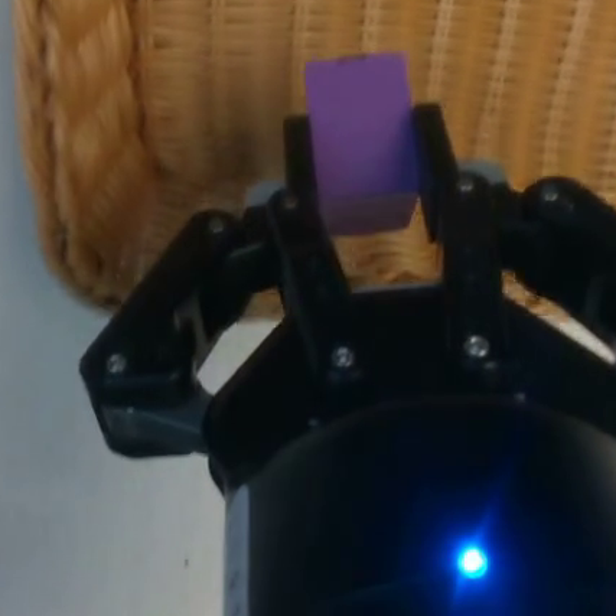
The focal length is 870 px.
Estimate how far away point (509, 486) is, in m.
0.111
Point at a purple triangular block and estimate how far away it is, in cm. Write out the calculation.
Position in the image: (359, 140)
Opposite edges: (352, 58), (376, 232)
Size in pixels = sqrt((376 - 352)^2 + (232 - 58)^2) = 176 px
Actual size ≈ 4.4 cm
Distance from the camera = focal length * actual size / size in pixels = 870 * 4.4 / 176 = 21.8 cm
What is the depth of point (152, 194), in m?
0.325
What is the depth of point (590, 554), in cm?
10.4
